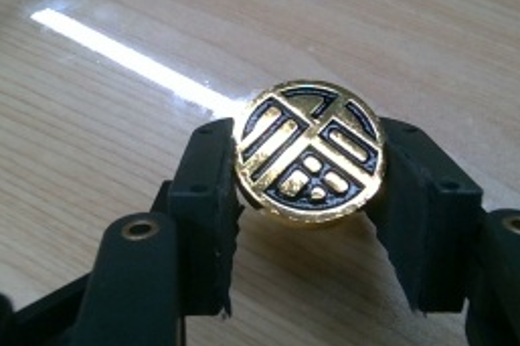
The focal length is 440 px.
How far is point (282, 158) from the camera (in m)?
0.078
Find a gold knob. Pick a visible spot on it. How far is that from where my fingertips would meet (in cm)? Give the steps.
Where the fingertips would meet: at (301, 146), depth ~ 11.2 cm
Gold knob: at (310, 162), depth ~ 7.7 cm
Ahead = object depth - fingertip depth = 7.7 - 11.2 = -3.5 cm
Right of the fingertips ~ -0.1 cm
Down from the fingertips ~ 0.1 cm
Total distance = sqrt(ahead**2 + right**2 + down**2) = sqrt((-3.5)**2 + (-0.1)**2 + 0.1**2) = 3.5 cm
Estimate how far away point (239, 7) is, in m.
0.154
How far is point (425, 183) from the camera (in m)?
0.071
